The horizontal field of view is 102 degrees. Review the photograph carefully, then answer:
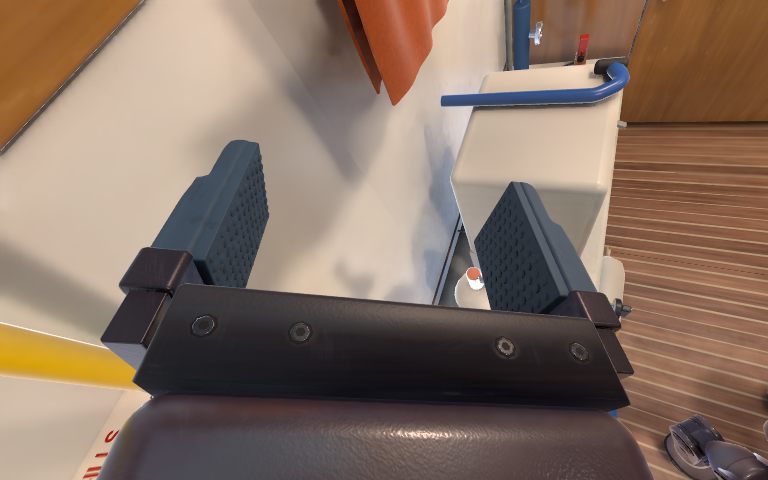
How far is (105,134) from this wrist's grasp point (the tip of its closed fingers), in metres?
0.240

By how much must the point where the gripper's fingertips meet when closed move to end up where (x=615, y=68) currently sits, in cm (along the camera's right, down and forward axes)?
(40.2, -28.1, 41.2)

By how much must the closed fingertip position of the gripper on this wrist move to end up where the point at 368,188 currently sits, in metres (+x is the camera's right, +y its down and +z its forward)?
(-0.028, -0.076, 0.435)

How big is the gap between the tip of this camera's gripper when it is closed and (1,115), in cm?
23.9

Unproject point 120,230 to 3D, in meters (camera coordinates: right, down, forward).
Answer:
(-0.212, -0.008, 0.251)

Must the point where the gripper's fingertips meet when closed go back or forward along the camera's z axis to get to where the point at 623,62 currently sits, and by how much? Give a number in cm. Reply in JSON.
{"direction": "forward", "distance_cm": 41.0}

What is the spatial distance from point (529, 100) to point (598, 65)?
0.124 meters

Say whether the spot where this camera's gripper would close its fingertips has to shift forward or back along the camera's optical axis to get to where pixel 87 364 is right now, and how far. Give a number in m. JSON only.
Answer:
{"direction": "forward", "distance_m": 0.056}

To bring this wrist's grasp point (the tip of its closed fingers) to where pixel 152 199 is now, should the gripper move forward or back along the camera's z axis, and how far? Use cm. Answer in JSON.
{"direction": "forward", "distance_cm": 13.7}

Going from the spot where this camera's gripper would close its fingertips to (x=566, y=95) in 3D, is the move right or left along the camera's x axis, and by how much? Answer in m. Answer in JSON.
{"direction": "right", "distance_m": 0.325}

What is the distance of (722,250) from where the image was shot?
1.185 meters

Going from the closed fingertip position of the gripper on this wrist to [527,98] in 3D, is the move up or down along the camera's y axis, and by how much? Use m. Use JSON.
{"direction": "up", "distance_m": 0.249}

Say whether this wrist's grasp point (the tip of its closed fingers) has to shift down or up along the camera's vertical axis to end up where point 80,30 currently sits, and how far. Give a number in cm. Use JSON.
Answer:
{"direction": "up", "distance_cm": 12.2}

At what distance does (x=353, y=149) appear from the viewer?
1.661ft

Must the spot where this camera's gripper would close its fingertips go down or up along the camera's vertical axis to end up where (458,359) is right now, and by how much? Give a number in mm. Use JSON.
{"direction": "down", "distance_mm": 41}

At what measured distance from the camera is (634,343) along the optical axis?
3.787 ft

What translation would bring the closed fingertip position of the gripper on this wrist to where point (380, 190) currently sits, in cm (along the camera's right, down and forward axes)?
(-0.7, -7.9, 47.4)

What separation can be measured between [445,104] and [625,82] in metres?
0.311

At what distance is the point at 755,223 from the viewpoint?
1.185 metres
